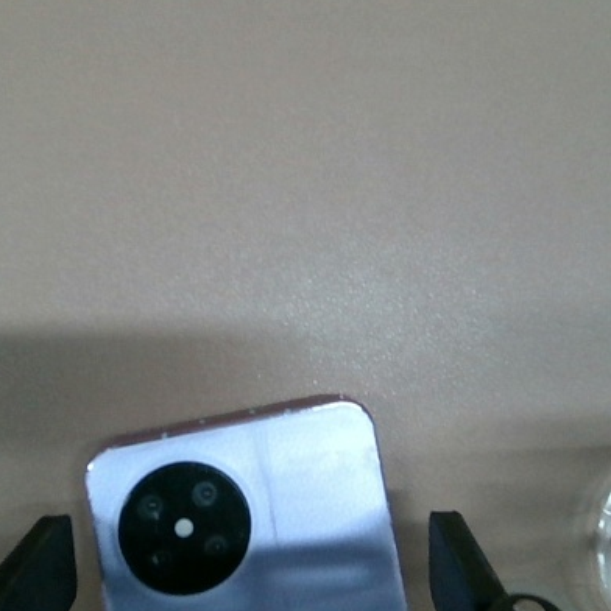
whats the distance gripper tips -> the phone @ <242, 544>
(in centimetres) 1.3
